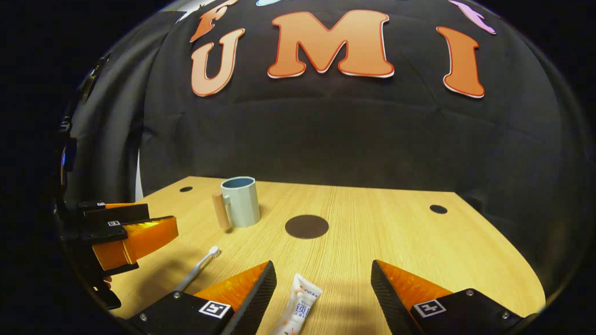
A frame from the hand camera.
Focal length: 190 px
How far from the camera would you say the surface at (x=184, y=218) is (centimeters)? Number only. 40.7
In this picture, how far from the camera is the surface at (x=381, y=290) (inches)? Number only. 3.6
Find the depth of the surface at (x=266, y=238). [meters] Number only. 0.328
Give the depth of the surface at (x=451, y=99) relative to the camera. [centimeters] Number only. 34.5
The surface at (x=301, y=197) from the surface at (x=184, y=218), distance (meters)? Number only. 0.339
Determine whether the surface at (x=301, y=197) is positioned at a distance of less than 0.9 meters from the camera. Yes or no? yes
